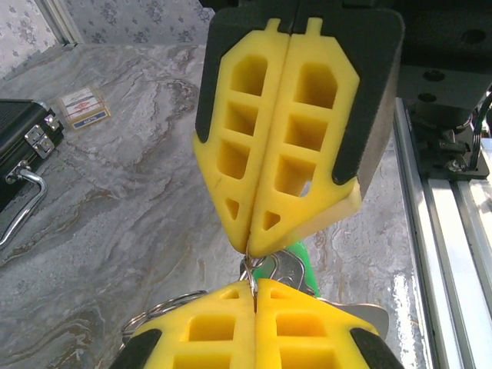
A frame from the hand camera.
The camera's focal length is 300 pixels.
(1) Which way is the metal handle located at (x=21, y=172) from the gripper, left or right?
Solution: Left.
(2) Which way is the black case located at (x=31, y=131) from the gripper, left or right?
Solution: Left.
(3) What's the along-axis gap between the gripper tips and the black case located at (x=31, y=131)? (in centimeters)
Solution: The black case located at (x=31, y=131) is 30.3 centimeters ahead.
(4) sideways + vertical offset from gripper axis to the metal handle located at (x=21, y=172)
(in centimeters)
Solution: To center the metal handle located at (x=21, y=172) on the tool axis, the gripper moves 28.4 centimeters left and 7.2 centimeters down.
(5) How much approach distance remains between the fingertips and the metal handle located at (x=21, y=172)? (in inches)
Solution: About 10.4 inches, forward only.
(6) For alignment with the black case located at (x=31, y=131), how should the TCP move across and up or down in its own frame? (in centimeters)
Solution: To center the black case located at (x=31, y=131) on the tool axis, the gripper moves 28.5 centimeters left and 3.1 centimeters down.
